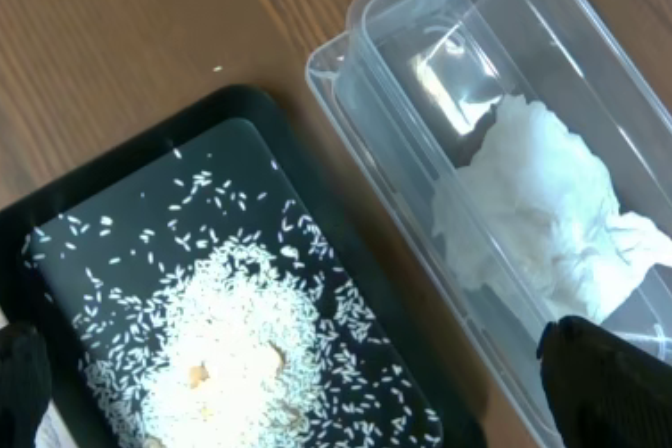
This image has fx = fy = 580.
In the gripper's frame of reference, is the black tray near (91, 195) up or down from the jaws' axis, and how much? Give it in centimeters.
11.6 centimeters down
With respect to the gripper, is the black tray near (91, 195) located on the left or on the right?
left
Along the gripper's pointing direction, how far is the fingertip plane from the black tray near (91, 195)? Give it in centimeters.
approx. 24.2 centimeters
